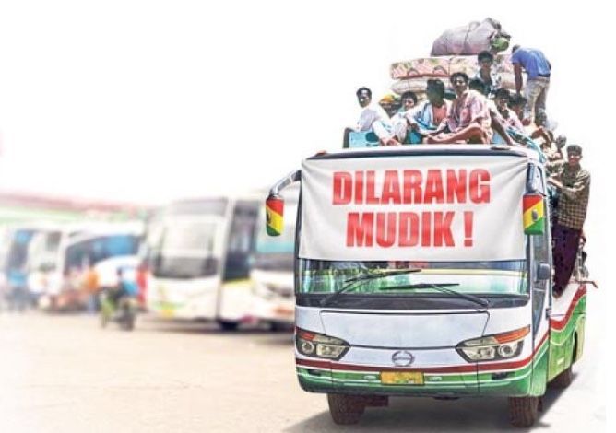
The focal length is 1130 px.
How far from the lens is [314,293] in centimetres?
909

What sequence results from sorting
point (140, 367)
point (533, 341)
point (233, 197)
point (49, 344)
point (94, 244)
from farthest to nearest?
point (94, 244)
point (233, 197)
point (49, 344)
point (140, 367)
point (533, 341)

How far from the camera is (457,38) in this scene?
39.7ft

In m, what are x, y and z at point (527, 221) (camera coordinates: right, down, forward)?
(1.69, 0.04, 8.65)

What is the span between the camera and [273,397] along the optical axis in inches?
463

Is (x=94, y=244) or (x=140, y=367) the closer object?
(x=140, y=367)

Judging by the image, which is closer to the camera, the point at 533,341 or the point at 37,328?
the point at 533,341

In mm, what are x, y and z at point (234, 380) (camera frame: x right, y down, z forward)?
(-881, 1966, 13539)

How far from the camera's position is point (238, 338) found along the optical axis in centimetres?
2138

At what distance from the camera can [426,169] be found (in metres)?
9.01

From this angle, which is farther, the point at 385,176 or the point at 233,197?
the point at 233,197

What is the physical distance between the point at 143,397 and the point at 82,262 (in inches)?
911

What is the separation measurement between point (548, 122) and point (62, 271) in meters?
23.8

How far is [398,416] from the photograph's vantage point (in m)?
10.2

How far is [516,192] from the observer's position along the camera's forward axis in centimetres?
891

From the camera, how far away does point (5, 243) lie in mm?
36250

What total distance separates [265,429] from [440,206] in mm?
2390

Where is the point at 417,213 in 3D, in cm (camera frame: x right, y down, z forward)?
(87, -3, 900)

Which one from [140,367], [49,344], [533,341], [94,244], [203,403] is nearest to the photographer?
[533,341]

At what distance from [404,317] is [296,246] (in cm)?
116

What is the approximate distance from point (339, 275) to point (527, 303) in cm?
151

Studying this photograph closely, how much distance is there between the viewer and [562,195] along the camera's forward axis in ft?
35.3

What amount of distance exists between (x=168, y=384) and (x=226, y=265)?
964 centimetres
